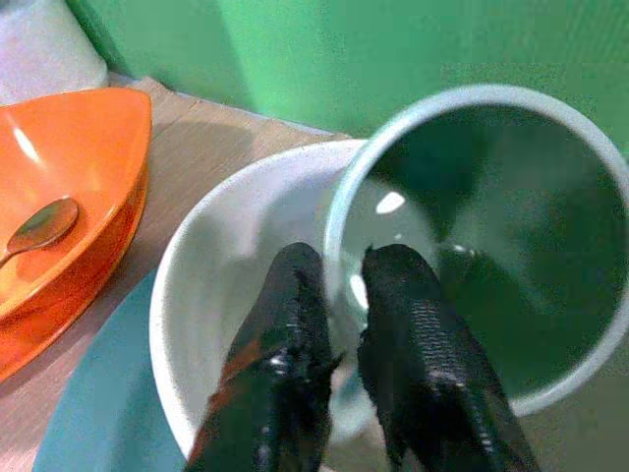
Between the spot at <445, 73> and the spot at <205, 159>, the one that lies farther from the camera is the spot at <205, 159>.
Between the spot at <205, 375> and the spot at <298, 103>, the one that lies farther from the camera is the spot at <298, 103>.
Between the spot at <418, 329> and the spot at <45, 339>, the one that lies farther from the camera is the spot at <45, 339>.
Going straight from the spot at <418, 329> to the spot at <445, 73> covers 166mm.
As the crow flies, the spot at <190, 179> to the spot at <45, 339> is 128mm.
From the lens, the spot at <190, 179> is about 275mm away.
